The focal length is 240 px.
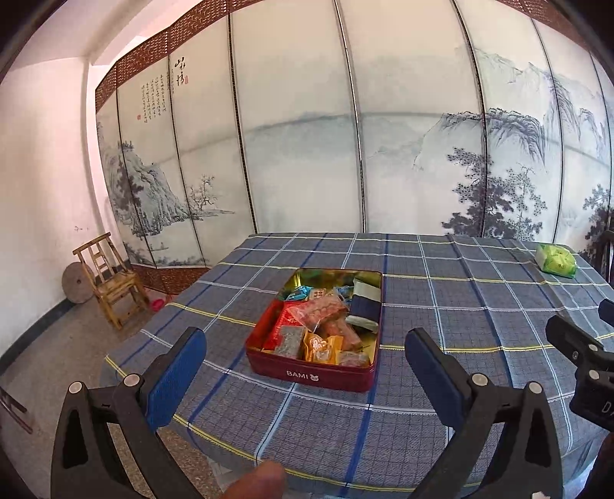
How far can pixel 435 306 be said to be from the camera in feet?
1.30

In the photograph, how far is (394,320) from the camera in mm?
383

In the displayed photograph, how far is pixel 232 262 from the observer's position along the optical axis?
2.246 ft

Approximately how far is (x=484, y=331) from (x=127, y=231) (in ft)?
7.07

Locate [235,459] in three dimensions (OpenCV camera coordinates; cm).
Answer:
(-8.6, 24.1, 20.3)

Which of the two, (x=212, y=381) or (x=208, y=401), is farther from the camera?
(x=212, y=381)

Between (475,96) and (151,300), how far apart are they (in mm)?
2441

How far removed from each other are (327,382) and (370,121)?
836 mm

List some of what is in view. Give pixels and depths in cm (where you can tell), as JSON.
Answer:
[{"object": "stone disc", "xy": [77, 282]}, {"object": "painted screen", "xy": [383, 134], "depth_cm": 74.0}, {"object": "wooden chair", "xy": [111, 280], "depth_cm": 147.0}, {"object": "bench", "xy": [479, 307], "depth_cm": 36.3}, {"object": "tin", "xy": [315, 374], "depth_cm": 27.2}]

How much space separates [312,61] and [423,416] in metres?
1.07

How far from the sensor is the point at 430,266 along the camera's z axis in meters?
0.53

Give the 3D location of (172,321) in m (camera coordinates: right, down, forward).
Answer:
(-0.286, 0.130, 0.440)

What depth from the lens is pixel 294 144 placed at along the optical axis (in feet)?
2.82

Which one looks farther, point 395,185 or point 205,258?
point 205,258

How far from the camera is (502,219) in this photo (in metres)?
0.70

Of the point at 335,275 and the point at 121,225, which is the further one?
the point at 121,225

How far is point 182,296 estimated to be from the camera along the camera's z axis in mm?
530

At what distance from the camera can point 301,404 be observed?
0.26 metres
